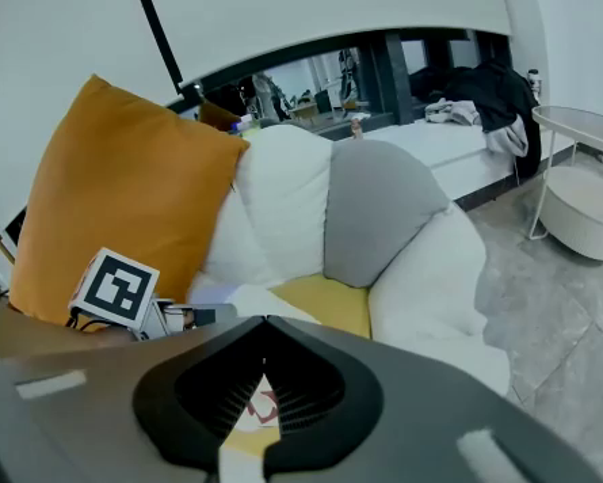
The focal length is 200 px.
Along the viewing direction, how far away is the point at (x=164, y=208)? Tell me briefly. 11 inches from the camera.
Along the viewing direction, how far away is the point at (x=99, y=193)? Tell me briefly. 9 inches from the camera.
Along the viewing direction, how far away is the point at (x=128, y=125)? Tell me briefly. 10 inches from the camera.
